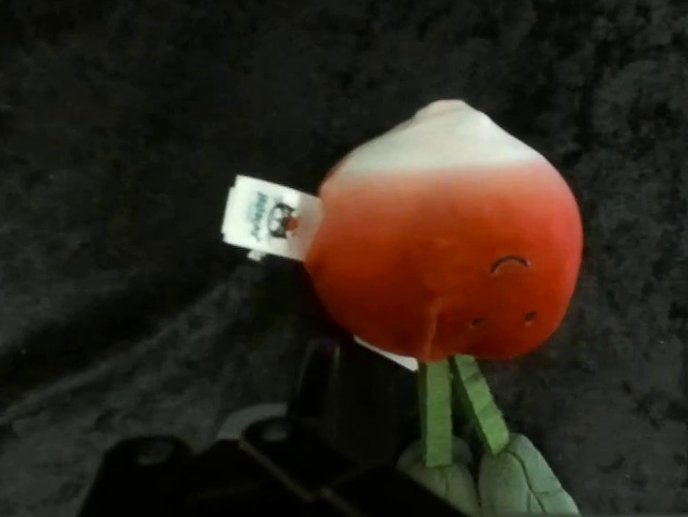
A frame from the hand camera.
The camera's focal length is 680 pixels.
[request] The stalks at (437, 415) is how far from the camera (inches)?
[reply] I'd estimate 8.6 inches.
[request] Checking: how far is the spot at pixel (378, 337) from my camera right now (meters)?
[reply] It's about 0.191 meters away.
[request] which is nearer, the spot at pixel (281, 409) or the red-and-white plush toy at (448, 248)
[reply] Going with the red-and-white plush toy at (448, 248).
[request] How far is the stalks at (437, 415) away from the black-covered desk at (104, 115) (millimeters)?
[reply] They're about 141 millimeters apart.
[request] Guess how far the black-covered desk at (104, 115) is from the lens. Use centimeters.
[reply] Its depth is about 22.0 centimeters.
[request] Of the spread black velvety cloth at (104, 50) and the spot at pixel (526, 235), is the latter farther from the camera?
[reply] nope
